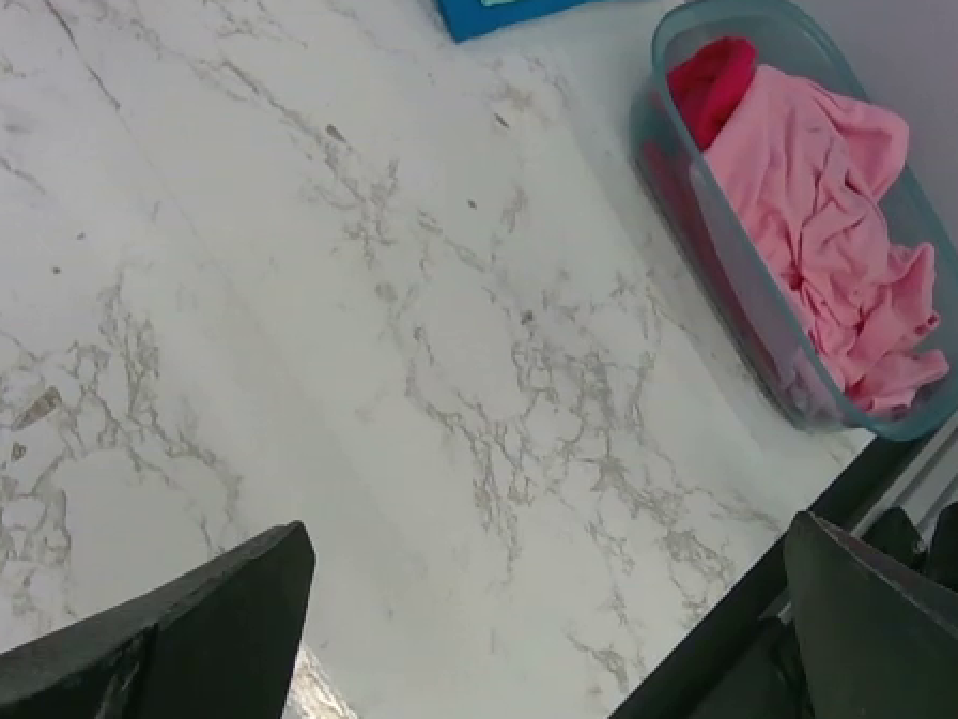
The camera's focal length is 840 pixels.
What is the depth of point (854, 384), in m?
0.652
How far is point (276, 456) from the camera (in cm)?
43.2
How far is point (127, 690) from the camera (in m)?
0.087
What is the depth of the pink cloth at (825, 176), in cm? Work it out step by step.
Real size ≈ 28.2 cm
Edges: (761, 66), (941, 375)
Size in the image = √((941 − 761)² + (375 − 66)²) = 358 px
Distance = focal length × real size / size in the image = 840 × 28.2 / 358 = 66.2 cm
